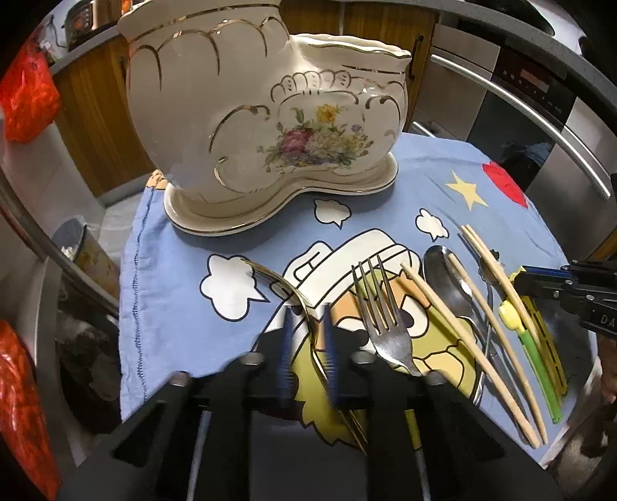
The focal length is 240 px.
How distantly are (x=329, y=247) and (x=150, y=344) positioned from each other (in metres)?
0.128

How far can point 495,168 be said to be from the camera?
9.53 inches

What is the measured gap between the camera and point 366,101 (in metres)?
0.104

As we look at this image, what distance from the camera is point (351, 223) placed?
166 mm

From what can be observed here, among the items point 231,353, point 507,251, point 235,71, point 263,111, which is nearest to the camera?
point 235,71

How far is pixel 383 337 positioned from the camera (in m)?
0.125

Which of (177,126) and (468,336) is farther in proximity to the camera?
(468,336)

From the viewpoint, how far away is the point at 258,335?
12.1 cm

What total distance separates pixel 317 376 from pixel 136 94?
16.1 centimetres

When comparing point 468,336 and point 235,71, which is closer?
point 235,71

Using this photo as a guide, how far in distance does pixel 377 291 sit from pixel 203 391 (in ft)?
0.364

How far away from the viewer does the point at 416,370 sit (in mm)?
112

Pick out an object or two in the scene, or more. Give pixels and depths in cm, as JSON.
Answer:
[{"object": "spoon", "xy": [448, 277], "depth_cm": 13.7}, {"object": "blue cartoon cloth", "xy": [402, 204], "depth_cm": 18.2}, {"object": "silver fork", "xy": [379, 319], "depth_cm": 13.0}, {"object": "cream boot-shaped ceramic holder", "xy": [266, 127], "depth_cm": 9.8}, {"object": "gold fork", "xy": [269, 276], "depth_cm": 14.2}]

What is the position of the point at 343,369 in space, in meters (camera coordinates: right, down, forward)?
(0.012, 0.039, 0.073)

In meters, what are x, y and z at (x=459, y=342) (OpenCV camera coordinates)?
(0.095, 0.056, 0.122)

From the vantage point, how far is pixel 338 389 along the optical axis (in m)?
0.065

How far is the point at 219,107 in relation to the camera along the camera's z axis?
77mm

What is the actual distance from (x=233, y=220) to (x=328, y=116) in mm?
81
